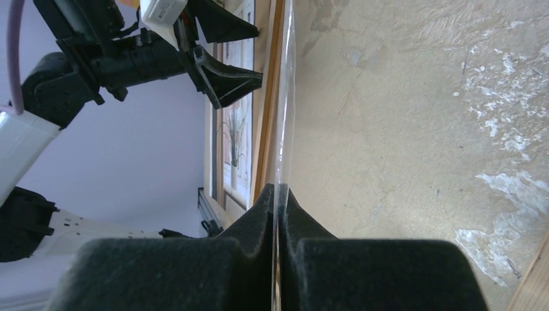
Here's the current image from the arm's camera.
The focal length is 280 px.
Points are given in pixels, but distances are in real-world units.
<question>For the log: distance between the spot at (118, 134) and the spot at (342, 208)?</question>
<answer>Roughly 27.8 in</answer>
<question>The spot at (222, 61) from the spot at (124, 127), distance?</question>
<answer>Roughly 14.0 in</answer>
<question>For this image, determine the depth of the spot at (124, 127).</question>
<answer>Roughly 29.7 in</answer>
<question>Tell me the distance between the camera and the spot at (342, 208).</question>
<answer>Roughly 10.3 in</answer>
